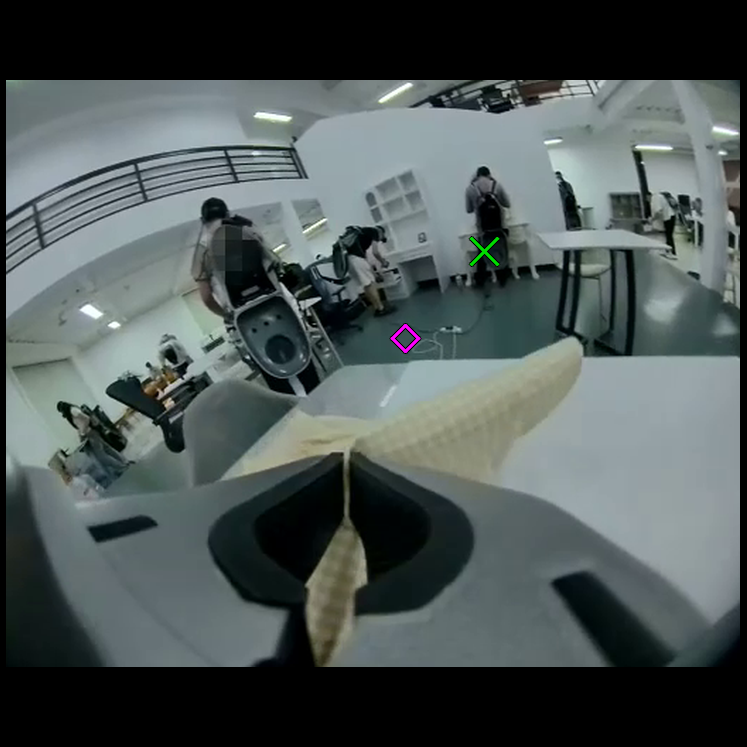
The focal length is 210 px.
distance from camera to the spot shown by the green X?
231 centimetres

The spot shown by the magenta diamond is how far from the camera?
235 centimetres

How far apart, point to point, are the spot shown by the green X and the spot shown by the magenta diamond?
152 centimetres

